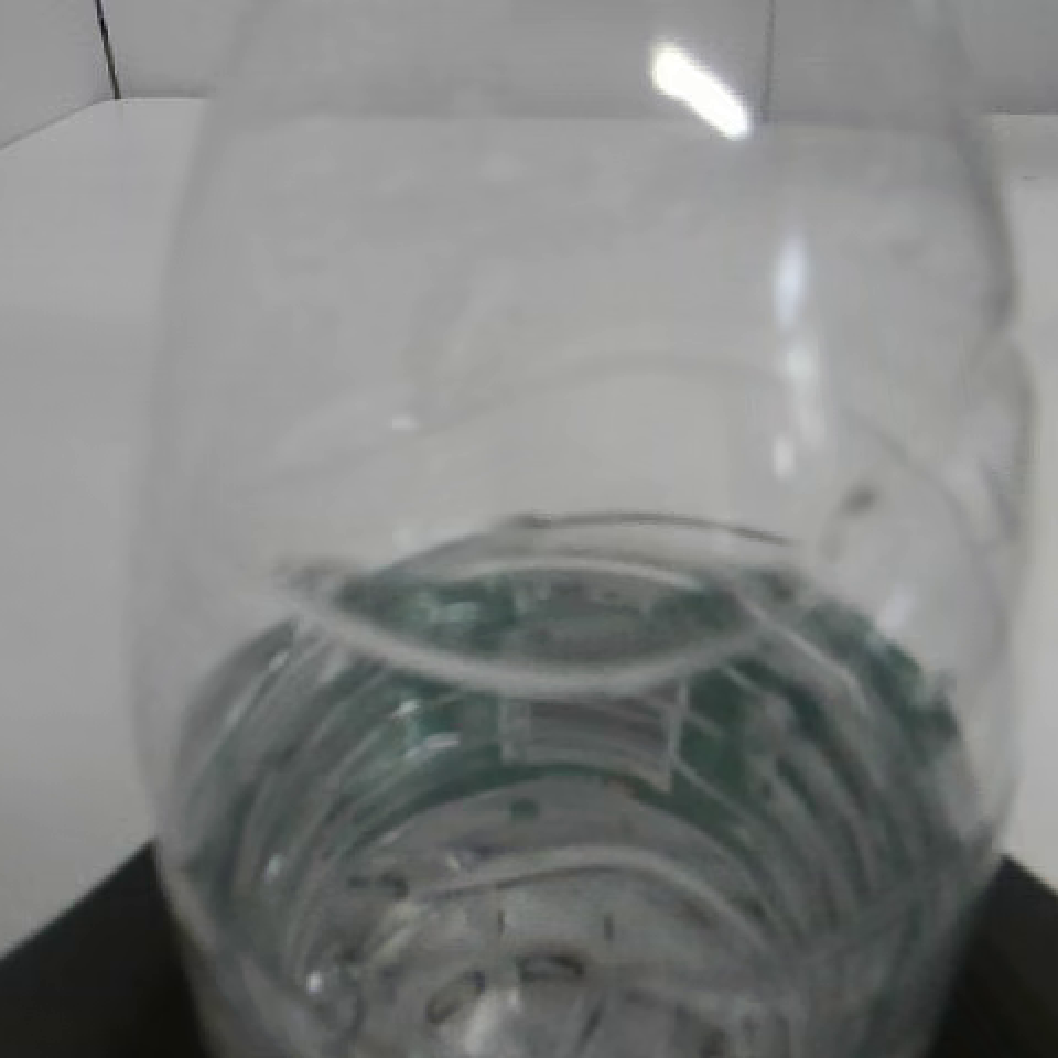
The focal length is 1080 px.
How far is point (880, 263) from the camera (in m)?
0.385
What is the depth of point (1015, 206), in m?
0.454
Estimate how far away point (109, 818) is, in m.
0.192
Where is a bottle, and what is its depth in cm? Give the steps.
Position in the image: (580, 534)
Opposite edges: (139, 529), (1021, 529)
Apparent size = 1021 - 139 = 882 px
Real size: about 21.2 cm
Distance = focal length * real size / apparent size = 1080 * 21.2 / 882 = 26.0 cm
